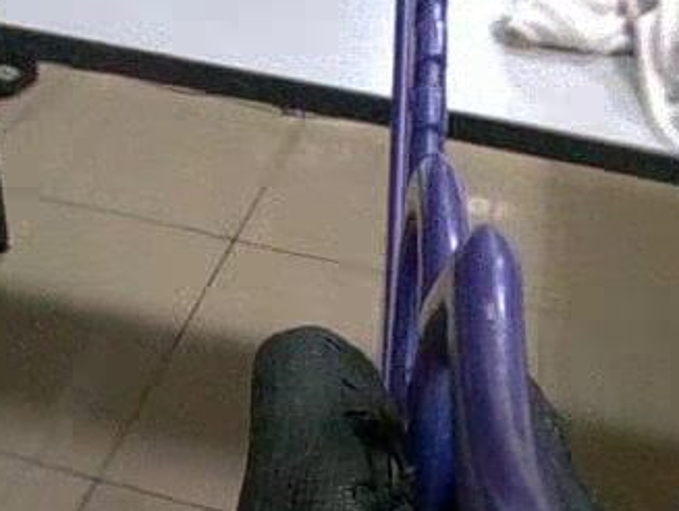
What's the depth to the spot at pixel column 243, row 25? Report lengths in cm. 44.7 cm.
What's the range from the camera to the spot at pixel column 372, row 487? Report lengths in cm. 6.5 cm.
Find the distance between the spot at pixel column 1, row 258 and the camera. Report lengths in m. 1.344 m.
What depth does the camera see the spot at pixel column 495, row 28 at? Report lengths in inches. 19.0 in.
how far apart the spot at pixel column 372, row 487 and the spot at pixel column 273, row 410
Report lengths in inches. 0.6 in.
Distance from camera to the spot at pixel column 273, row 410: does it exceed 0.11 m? No.
